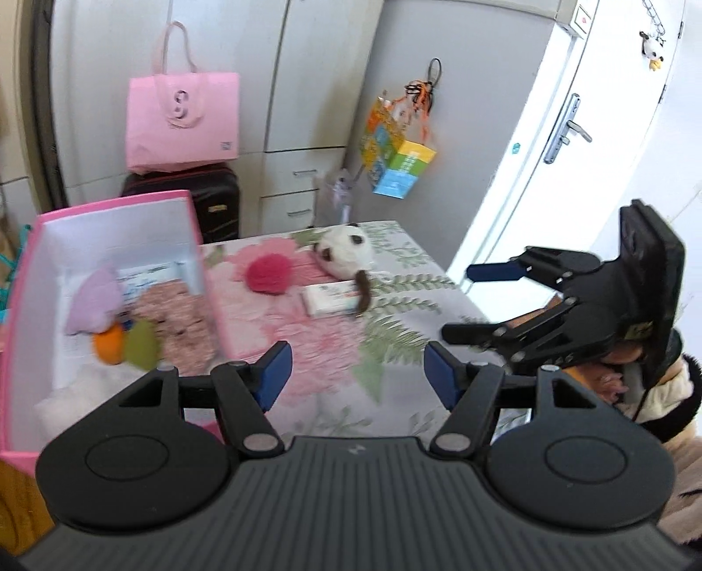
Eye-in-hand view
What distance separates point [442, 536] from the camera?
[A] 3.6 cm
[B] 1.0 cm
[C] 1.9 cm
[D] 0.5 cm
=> A
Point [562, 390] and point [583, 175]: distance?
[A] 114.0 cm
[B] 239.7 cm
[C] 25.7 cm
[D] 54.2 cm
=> A
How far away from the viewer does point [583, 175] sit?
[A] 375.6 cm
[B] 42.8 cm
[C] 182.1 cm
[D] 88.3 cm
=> D
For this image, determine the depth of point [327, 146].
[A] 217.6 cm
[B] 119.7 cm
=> B
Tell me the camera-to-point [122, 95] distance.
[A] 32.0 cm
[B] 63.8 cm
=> B
